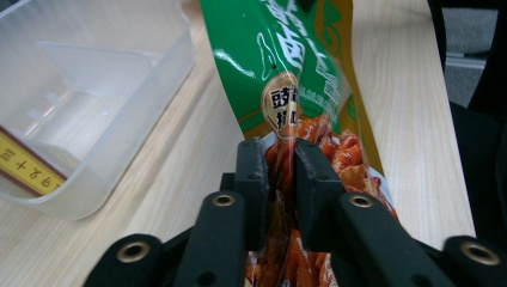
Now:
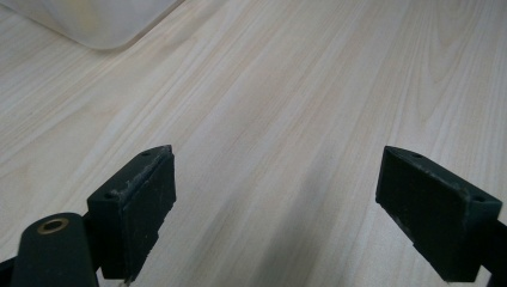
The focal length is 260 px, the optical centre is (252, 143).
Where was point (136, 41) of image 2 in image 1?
[110, 197]
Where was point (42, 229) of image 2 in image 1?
on the gripper
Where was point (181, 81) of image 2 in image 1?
[155, 229]
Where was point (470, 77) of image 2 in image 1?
[397, 151]
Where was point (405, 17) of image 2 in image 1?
hidden
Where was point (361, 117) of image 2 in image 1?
hidden
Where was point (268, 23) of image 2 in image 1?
[219, 146]
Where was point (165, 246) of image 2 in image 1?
out of view
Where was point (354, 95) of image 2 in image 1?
hidden
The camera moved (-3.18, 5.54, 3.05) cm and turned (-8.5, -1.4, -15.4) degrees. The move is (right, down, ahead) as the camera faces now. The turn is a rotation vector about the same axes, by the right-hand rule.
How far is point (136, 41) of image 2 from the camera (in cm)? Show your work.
Match in image 1: (110, 197)
Lens distortion: small
Without the rotation = (110, 197) rotated by (8.5, 1.4, 15.4) degrees = (115, 120)
Parallax in y = 120 − 41 = 79 px
Pixels from centre = 120 − 143 = -23 px
Depth = (focal length × move down − pixels from centre × move ahead) / parallax = (260 × 5.54 − (-23) × 3.05) / 79 = (1440.4 − (-70.15)) / 79 = 1510.55 / 79 = 19.1 cm
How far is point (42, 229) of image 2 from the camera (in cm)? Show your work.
Match in image 1: it moves with the camera, so can't triangulate
Depth ≈ 5.8 cm
